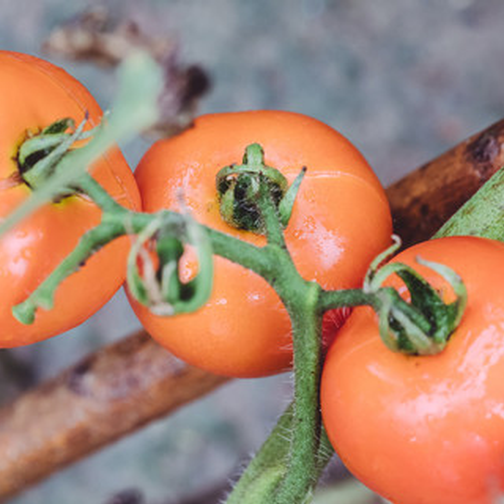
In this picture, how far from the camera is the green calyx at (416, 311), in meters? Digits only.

0.274

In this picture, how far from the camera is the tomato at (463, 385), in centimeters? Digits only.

27.4

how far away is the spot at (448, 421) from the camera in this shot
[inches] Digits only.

10.8

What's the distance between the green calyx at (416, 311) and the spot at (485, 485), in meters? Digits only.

0.039

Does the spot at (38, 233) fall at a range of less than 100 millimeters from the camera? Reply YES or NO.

NO

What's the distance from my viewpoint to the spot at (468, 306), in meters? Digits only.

0.282

